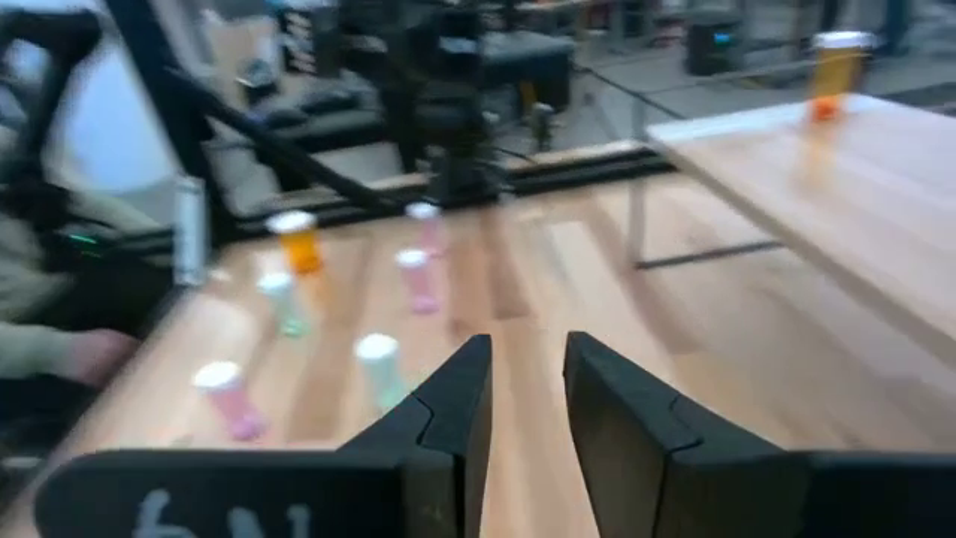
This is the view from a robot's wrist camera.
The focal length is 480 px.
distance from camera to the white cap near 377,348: 14 inches
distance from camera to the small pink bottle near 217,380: 14 inches
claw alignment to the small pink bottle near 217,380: left by 8 inches; down by 5 inches
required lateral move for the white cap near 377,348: left
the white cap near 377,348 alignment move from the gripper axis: left by 4 inches; down by 5 inches
